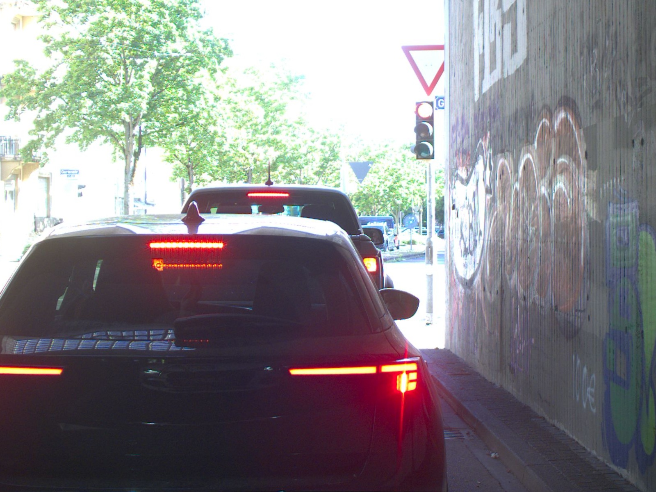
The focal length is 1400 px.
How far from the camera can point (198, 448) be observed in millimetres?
4292

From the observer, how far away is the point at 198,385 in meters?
4.27

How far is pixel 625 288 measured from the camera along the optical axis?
790 centimetres

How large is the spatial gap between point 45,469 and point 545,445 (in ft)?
17.7

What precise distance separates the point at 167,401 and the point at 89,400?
0.78 ft

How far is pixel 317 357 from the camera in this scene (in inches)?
175

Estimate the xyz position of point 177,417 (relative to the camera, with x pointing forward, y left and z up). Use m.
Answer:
(4.30, 0.46, -0.52)

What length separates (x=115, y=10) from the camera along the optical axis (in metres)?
55.9

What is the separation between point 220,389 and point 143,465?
34 cm

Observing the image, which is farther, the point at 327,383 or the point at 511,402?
the point at 511,402

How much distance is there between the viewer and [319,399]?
4.28 meters

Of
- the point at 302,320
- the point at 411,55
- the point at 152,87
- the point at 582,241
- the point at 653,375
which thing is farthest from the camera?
the point at 152,87

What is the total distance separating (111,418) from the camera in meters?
4.28

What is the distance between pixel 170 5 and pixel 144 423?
5137 cm

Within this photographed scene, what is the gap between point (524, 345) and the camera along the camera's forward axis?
1139cm

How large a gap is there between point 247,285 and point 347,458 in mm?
750

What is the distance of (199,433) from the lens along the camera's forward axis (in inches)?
168

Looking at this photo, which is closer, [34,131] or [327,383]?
[327,383]

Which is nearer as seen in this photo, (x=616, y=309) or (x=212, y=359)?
(x=212, y=359)

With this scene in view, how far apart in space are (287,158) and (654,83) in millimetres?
71119

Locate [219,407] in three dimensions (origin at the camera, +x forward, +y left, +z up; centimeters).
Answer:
(428, 33, -49)

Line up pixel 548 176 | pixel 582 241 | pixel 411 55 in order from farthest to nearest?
pixel 411 55
pixel 548 176
pixel 582 241

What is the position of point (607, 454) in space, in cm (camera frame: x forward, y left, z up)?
(833, -165, -123)
